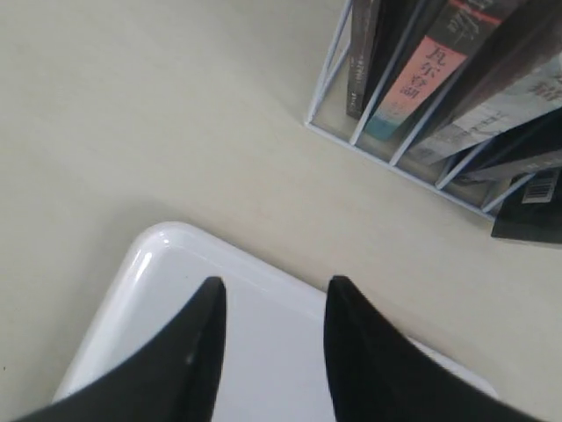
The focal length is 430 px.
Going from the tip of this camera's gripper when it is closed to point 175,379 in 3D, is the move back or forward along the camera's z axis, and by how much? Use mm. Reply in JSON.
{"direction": "back", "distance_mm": 51}

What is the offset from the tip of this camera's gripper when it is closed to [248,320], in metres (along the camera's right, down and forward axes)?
(-0.020, 0.053, 0.170)

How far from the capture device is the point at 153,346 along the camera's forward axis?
0.080 metres

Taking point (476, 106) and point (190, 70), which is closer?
point (476, 106)

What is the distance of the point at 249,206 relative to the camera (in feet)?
0.983

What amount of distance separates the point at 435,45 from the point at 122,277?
236 mm

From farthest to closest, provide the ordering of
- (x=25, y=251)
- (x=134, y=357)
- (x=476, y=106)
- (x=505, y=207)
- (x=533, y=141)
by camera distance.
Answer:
(x=25, y=251) > (x=505, y=207) > (x=533, y=141) > (x=476, y=106) > (x=134, y=357)

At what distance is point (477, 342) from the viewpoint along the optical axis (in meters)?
0.280

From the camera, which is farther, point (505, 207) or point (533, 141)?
point (505, 207)

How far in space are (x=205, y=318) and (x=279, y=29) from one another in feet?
0.863

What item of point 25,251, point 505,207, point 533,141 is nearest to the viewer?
point 533,141

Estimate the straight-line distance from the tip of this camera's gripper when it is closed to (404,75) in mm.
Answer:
123

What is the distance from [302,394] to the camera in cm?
28.3

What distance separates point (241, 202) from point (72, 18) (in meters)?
0.187

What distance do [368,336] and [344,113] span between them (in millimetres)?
233

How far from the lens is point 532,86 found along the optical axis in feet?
0.469

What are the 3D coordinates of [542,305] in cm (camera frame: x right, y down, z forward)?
(16.8, 7.2, 28.0)

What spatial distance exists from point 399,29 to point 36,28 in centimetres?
26.4

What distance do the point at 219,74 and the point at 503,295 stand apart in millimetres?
243

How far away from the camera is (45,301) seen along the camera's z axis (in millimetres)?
301

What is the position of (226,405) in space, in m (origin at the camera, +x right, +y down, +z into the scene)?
(-0.034, 0.139, 0.286)

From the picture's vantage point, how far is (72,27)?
0.322m

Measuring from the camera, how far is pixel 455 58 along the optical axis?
0.520ft

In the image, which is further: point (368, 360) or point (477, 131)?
point (477, 131)

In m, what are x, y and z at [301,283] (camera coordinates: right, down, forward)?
(0.015, 0.059, 0.284)

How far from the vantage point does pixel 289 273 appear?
11.45 inches

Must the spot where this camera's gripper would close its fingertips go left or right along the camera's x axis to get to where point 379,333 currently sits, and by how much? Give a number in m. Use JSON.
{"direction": "right", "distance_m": 0.021}
